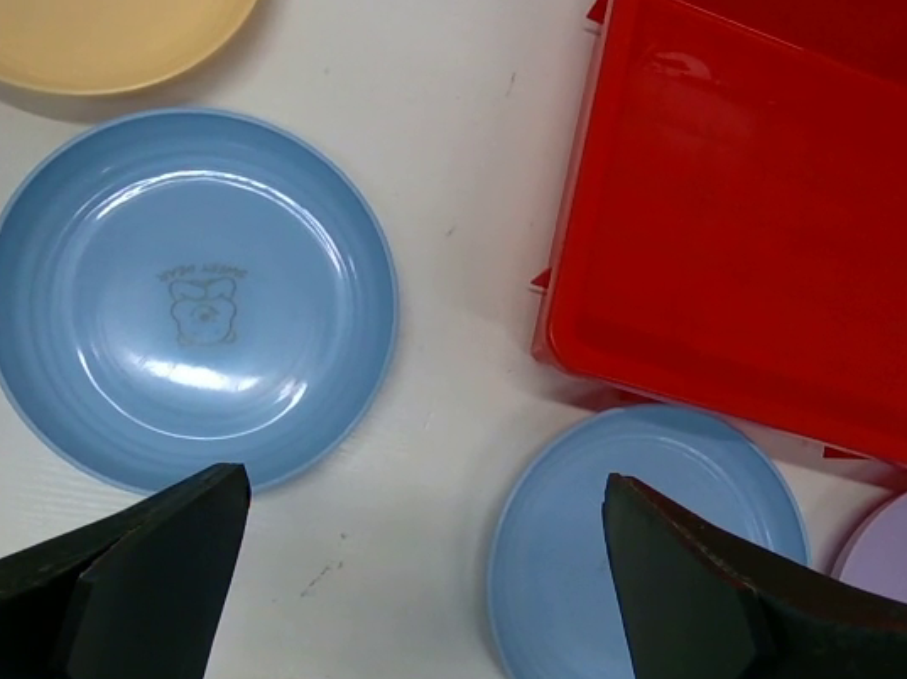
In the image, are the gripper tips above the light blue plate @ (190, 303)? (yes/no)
no
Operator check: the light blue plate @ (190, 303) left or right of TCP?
left
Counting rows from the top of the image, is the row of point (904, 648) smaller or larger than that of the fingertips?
larger
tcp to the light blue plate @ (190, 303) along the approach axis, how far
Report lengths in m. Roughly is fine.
roughly 0.18 meters
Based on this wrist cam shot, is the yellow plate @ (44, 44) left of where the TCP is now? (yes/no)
yes
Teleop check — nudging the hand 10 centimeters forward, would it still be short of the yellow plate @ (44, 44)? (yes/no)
yes
